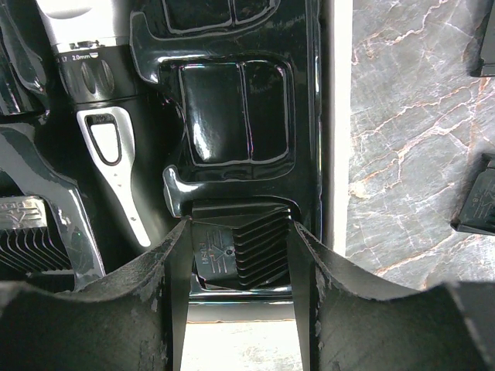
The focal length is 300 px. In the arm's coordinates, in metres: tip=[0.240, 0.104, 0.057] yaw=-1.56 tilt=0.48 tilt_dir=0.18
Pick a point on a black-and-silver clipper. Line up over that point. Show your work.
Black-and-silver clipper: pixel (88, 31)
Going straight down, the gripper lands at: (242, 228)
Offset right in the picture: about -0.059 m
Offset up in the picture: about 0.088 m
Picture right, in the arm's axes = (cos(yaw), sin(yaw)) = (cos(-1.56), sin(-1.56)) = (0.011, -1.000)
Picture up, in the arm's axes = (-sin(yaw), cos(yaw)) = (1.000, 0.011)
Move = offset right * picture right + offset up * picture up = -0.059 * (0.011, -1.000) + 0.088 * (1.000, 0.011) = (0.087, 0.060) m
Goal = tip + move = (0.240, 0.104) + (0.087, 0.060) = (0.327, 0.164) m
Distance to move = sqrt(0.087^2 + 0.060^2) = 0.106 m
Lined up to begin with (within 0.02 m)? 0.106 >= 0.02, so no
